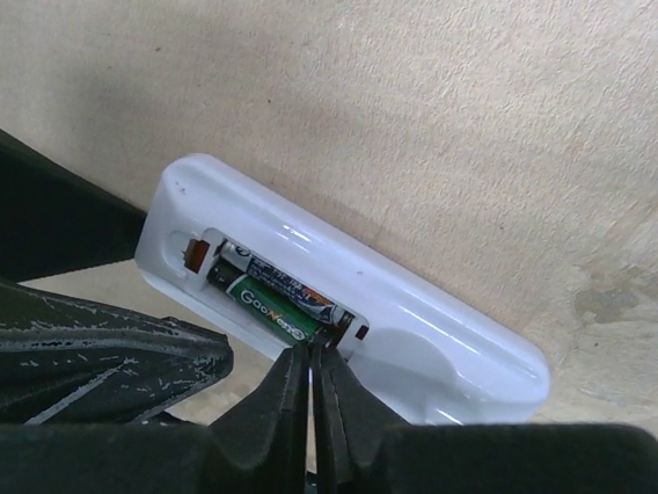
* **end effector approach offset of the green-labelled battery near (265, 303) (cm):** 1.3
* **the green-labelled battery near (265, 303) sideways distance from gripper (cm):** left 1.4
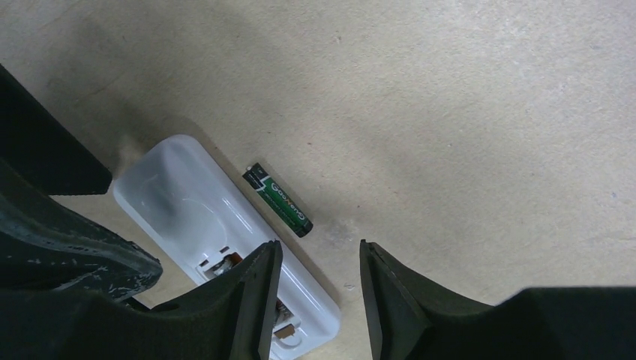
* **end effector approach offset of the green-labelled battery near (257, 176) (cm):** 2.7
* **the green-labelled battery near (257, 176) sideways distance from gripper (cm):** left 3.0
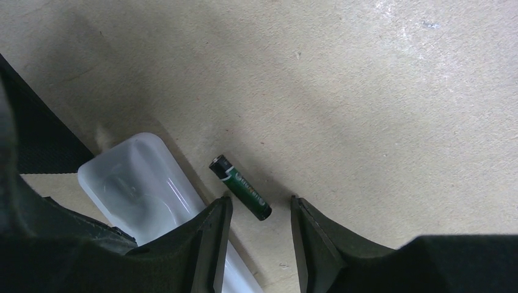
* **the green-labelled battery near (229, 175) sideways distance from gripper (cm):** left 1.7
